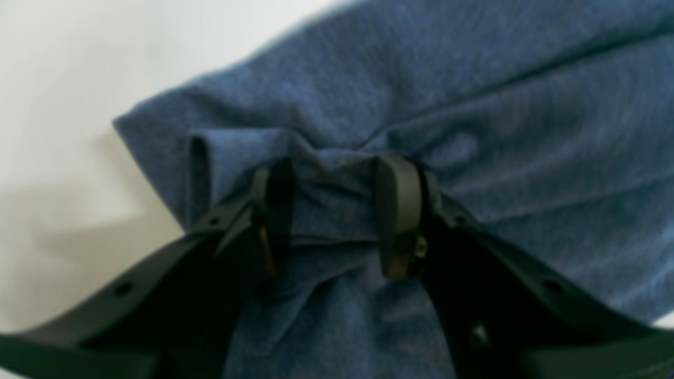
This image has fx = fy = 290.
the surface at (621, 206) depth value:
0.118 m
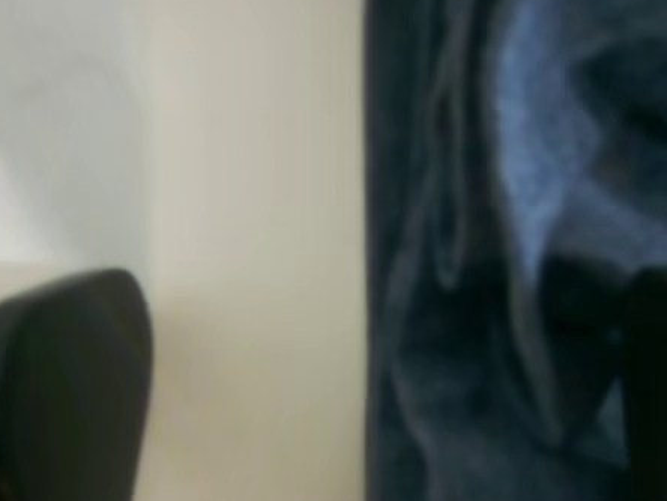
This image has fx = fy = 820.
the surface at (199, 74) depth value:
0.127 m
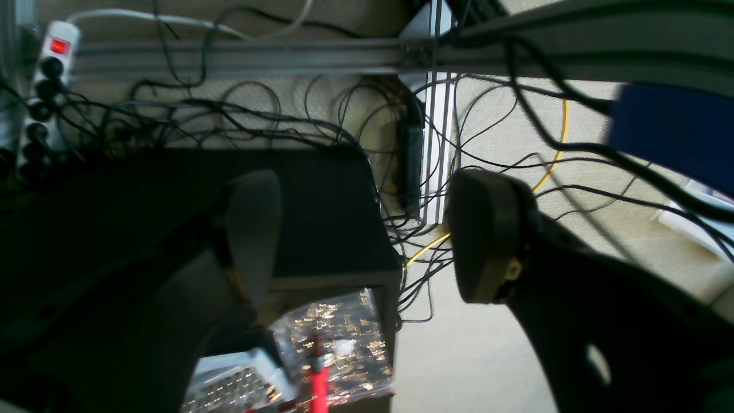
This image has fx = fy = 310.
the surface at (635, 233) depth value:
0.799 m
